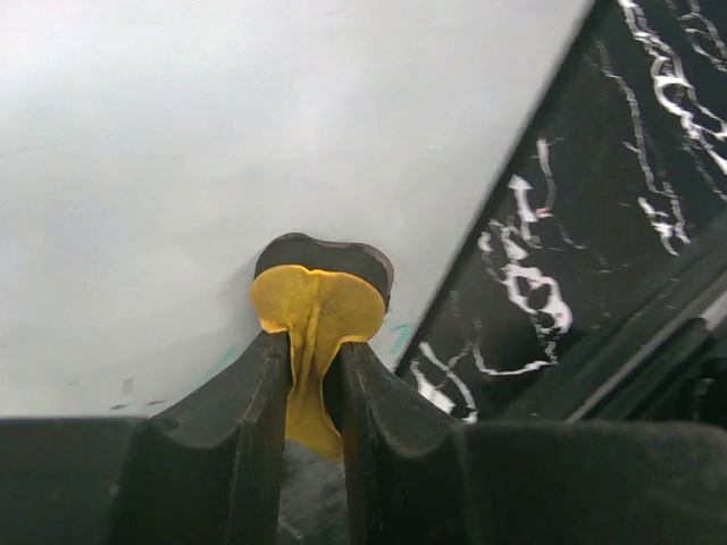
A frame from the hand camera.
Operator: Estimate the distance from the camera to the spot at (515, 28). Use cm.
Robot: 26.6
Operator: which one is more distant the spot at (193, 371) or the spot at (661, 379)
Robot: spot at (661, 379)
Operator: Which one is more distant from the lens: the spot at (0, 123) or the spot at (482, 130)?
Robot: spot at (482, 130)
